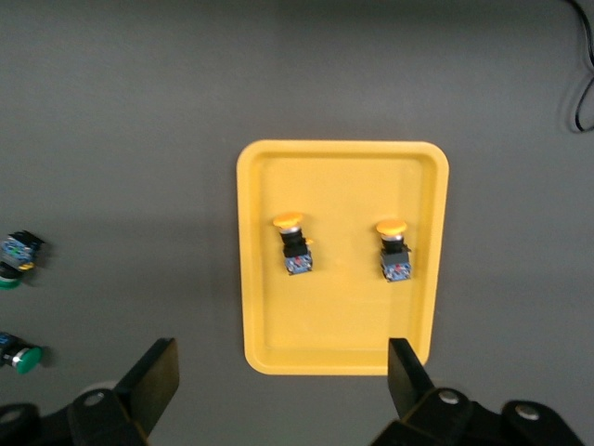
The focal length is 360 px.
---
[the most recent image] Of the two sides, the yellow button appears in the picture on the right.
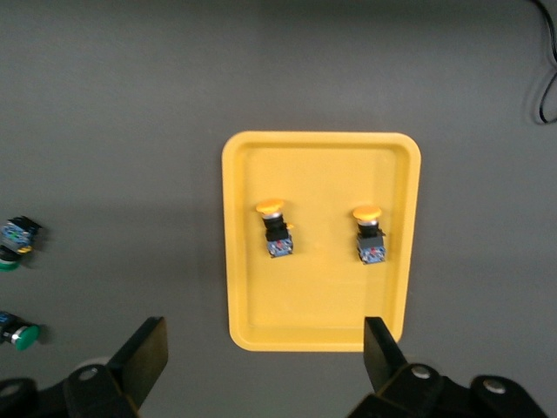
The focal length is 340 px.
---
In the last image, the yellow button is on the right.
